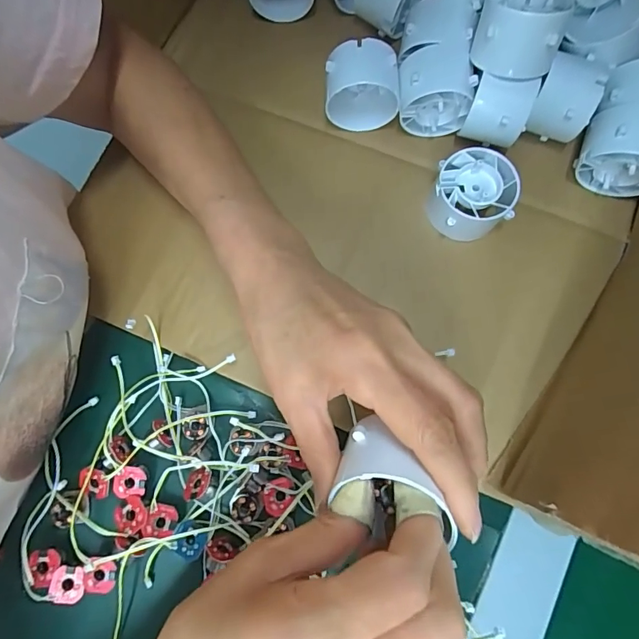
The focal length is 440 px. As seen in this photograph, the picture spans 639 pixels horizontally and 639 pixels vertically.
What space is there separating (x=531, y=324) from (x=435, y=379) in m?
0.134

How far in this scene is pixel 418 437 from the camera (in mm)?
161

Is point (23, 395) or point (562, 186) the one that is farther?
point (562, 186)

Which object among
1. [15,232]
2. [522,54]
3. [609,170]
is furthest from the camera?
[609,170]

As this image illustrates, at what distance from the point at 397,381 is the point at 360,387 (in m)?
0.014

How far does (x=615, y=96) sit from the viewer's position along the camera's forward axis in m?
0.264

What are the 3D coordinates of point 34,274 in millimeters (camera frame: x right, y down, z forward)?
(-131, -21, 197)

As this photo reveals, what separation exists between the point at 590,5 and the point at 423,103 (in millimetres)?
127

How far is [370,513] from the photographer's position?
17.1cm

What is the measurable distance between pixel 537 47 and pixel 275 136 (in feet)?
0.586

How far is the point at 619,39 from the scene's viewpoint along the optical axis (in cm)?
26.2

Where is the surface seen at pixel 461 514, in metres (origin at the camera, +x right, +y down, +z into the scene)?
(0.051, 0.069, 0.165)

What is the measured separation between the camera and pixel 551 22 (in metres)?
0.229

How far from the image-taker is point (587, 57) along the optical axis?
261 millimetres

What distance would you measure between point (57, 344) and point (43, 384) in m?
0.021

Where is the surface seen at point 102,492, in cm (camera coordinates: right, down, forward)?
(-13.2, 10.3, 27.2)

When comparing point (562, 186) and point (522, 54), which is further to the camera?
point (562, 186)

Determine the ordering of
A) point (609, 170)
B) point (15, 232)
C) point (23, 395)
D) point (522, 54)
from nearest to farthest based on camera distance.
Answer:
point (15, 232) < point (23, 395) < point (522, 54) < point (609, 170)

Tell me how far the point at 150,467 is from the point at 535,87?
0.332m

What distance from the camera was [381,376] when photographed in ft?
0.543

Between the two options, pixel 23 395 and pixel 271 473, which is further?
pixel 271 473

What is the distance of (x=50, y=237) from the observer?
0.219 metres

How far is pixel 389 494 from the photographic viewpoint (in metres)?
0.180
